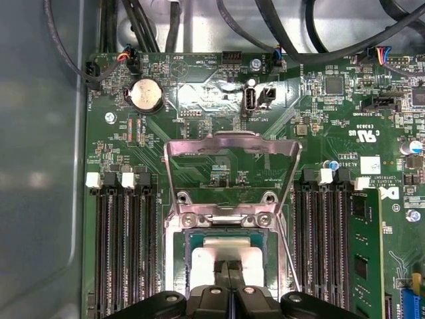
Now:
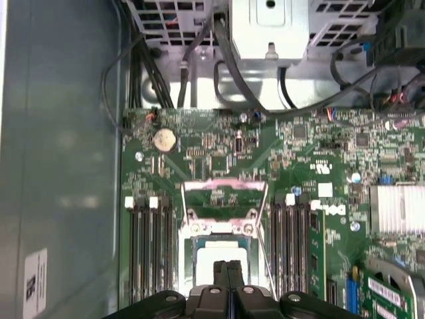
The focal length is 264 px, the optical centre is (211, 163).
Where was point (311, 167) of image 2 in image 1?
[351, 133]
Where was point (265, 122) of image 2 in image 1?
[287, 71]
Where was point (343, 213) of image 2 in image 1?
[396, 198]
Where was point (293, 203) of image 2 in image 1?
[329, 181]
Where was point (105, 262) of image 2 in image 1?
[54, 267]
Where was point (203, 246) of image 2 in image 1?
[200, 244]
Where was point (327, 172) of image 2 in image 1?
[373, 140]
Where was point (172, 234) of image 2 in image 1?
[157, 227]
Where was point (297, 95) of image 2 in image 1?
[327, 39]
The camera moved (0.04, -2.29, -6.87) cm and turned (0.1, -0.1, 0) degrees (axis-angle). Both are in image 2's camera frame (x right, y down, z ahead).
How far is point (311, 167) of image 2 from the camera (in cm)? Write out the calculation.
In image 1: (351, 133)
Lens distortion: small
Without the rotation = (351, 133) rotated by (-0.1, 0.1, 0) degrees = (352, 133)
Disparity in x = 352 − 311 = 41 px
Pixels from centre = 352 − 211 = 141 px
Depth = (focal length × move right − pixels from centre × move ahead) ÷ disparity = (264 × 0.04 − 141 × (-6.87)) ÷ 41 = (10.56 − (-968.67)) ÷ 41 = 979.23 ÷ 41 = 23.9 cm
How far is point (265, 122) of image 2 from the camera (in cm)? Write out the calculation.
In image 1: (287, 71)
Lens distortion: small
Without the rotation = (287, 71) rotated by (-0.1, 0.1, 0) degrees = (287, 71)
Disparity in y = 71 − 122 = -51 px
Pixels from centre = 71 − 163 = -92 px
Depth = (focal length × move down − pixels from centre × move ahead) ÷ disparity = (264 × (-2.29) − (-92) × (-6.87)) ÷ (-51) = (-604.56 − 632.04) ÷ (-51) = -1236.6 ÷ (-51) = 24.2 cm
